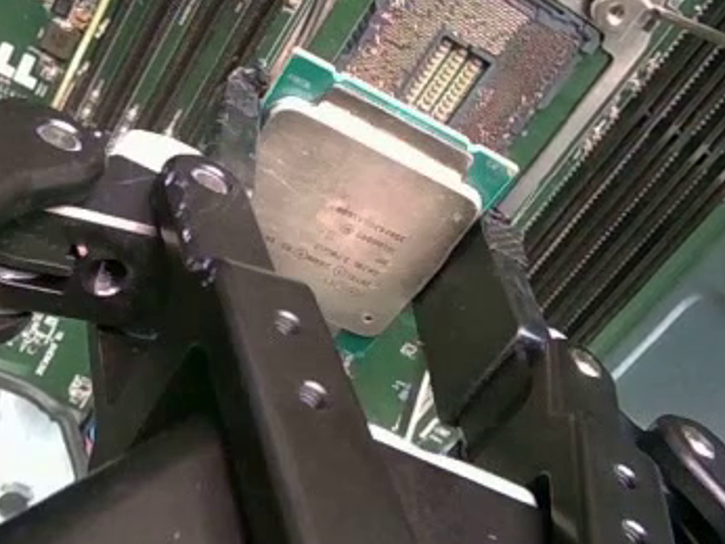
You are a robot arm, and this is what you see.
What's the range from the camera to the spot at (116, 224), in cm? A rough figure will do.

11

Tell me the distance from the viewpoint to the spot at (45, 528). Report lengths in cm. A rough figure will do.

6

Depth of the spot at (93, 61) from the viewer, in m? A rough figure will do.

0.19

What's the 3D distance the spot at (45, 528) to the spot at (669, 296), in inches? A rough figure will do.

8

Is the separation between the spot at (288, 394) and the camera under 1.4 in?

No

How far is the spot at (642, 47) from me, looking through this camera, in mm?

204

